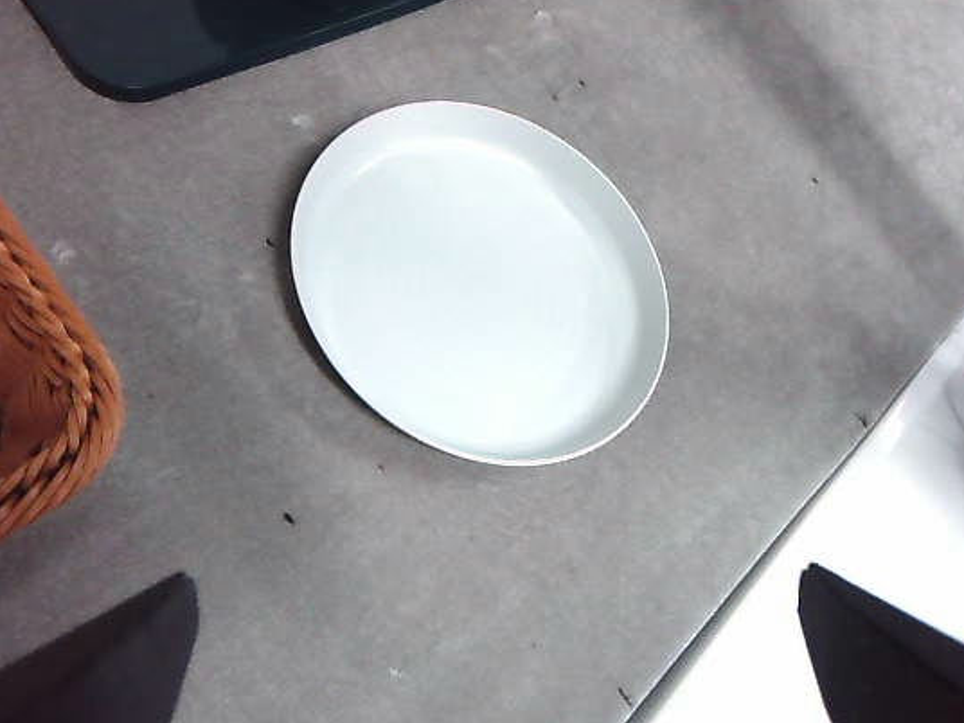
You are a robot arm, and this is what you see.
**Question:** Which direction, left or right, aligns the end effector with the plate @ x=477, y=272? Format: JSON
**Answer:** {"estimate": "left"}

**Question:** The gripper needs to line up with the wicker basket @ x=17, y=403; what side-to-side move does that take (cm)? Format: JSON Use signs: + is right.
**Answer:** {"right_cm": -15.8}

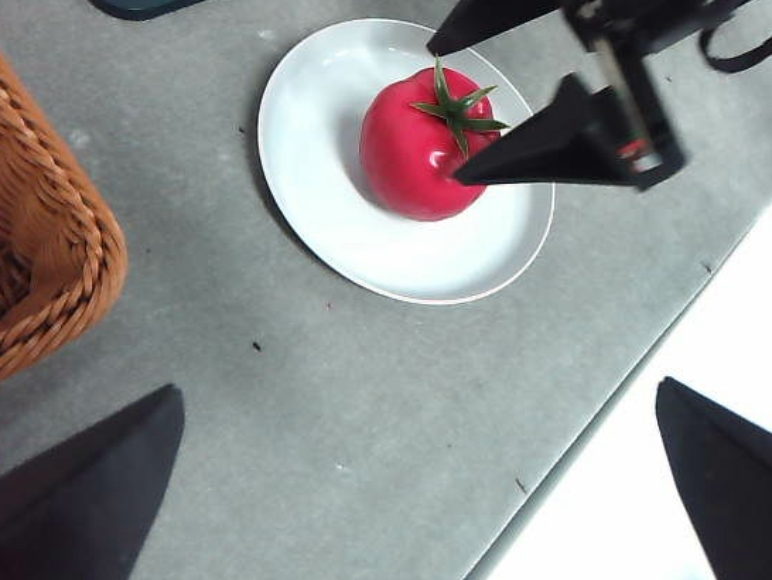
**Question:** Which direction, left or right, aligns the end effector with the wicker basket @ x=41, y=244? Format: JSON
**Answer:** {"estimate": "left"}

**Question:** The gripper needs to line up with the tomato; what side-to-side move does that take (cm)? Format: JSON Use signs: + is right.
**Answer:** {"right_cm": 0.3}

